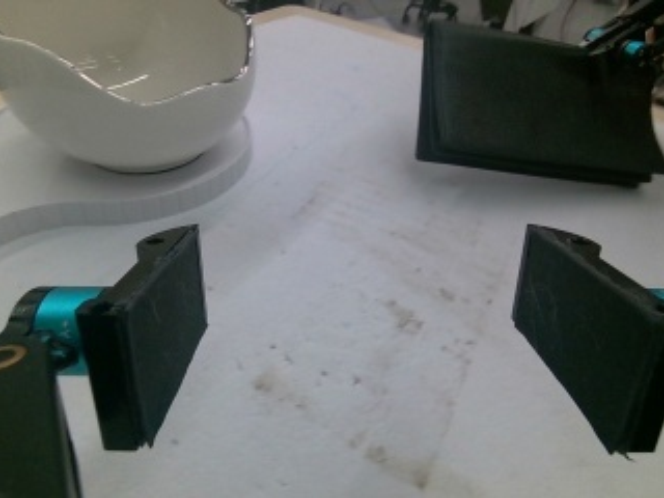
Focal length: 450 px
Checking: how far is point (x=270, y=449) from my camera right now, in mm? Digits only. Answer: 163
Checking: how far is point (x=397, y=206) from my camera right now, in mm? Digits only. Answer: 292
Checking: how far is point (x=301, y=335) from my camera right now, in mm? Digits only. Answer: 204
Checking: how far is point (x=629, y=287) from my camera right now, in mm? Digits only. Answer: 78
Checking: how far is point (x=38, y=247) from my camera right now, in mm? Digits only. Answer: 221
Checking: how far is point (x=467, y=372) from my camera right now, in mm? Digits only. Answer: 201
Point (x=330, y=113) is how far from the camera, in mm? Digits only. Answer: 386
